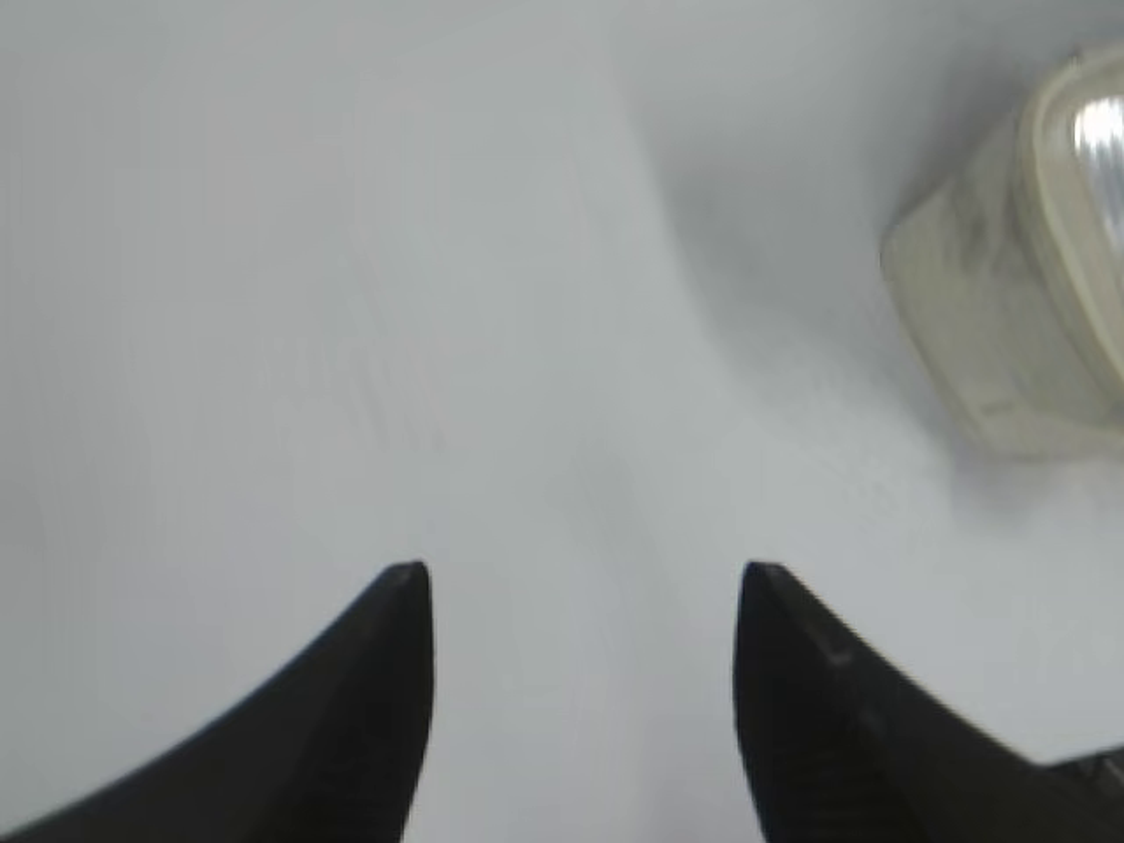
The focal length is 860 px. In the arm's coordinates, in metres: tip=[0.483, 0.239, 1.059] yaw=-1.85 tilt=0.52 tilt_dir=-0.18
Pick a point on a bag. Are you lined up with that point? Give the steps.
Bag: pixel (1010, 301)
Spot straight below the gripper: (605, 563)
Gap right in the picture ~ 0.143 m
Gap up in the picture ~ 0.097 m
Picture right, in the arm's axes = (cos(yaw), sin(yaw)) = (cos(-1.85), sin(-1.85)) = (-0.276, -0.961)
Picture up, in the arm's axes = (-sin(yaw), cos(yaw)) = (0.961, -0.276)
Move = gap right * picture right + gap up * picture up = 0.143 * (-0.276, -0.961) + 0.097 * (0.961, -0.276) = (0.054, -0.164) m
New position = tip + move = (0.483, 0.239) + (0.054, -0.164) = (0.537, 0.075) m
Length of the move = sqrt(0.054**2 + (-0.164)**2) = 0.173 m
Lined up (within 0.02 m)? 0.173 >= 0.02, so no
